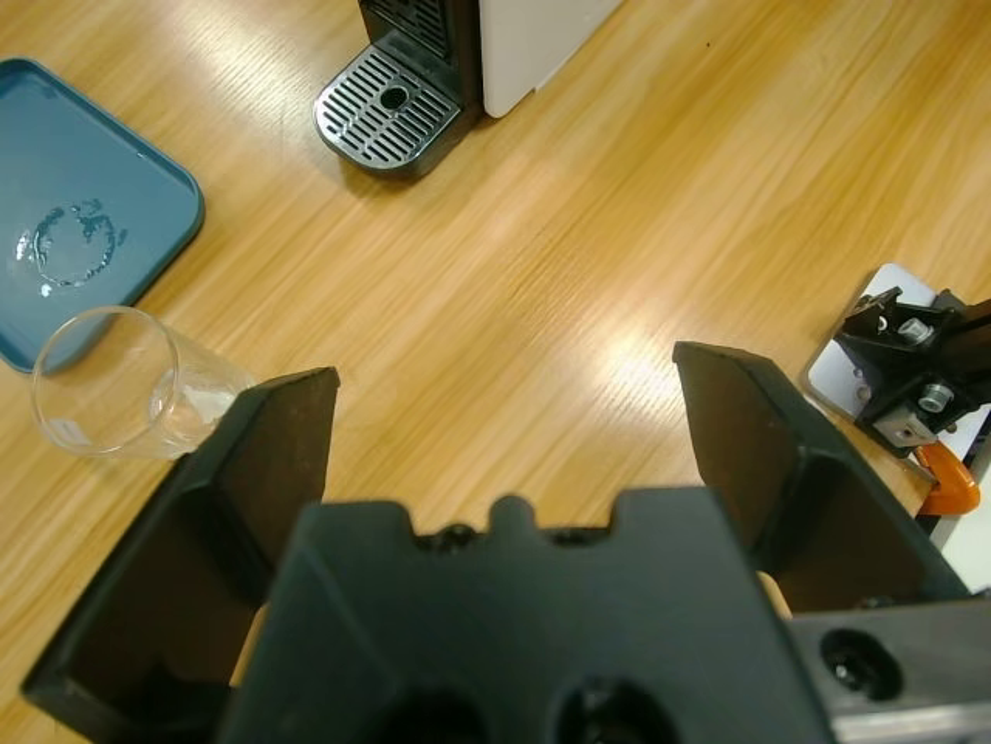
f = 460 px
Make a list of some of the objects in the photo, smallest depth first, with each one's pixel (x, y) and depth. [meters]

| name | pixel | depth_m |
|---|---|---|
| black coffee machine | [414, 92] | 0.308 |
| blue tray | [92, 213] | 0.314 |

